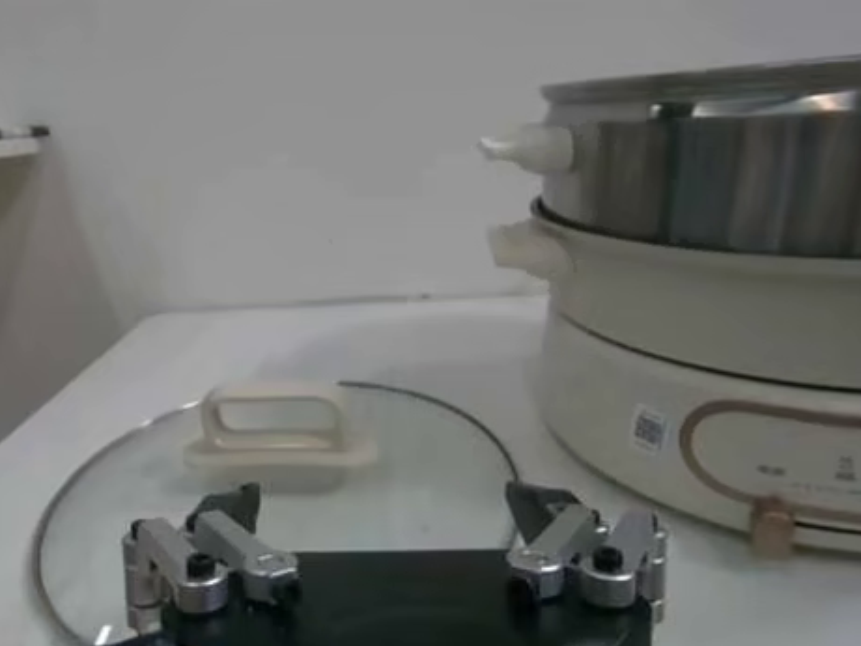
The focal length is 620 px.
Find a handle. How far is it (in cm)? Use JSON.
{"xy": [228, 439], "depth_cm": 37.5}
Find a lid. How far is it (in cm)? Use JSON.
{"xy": [419, 499], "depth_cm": 36.4}
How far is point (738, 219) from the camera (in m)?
0.258
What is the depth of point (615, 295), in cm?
31.9
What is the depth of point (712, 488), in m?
0.302
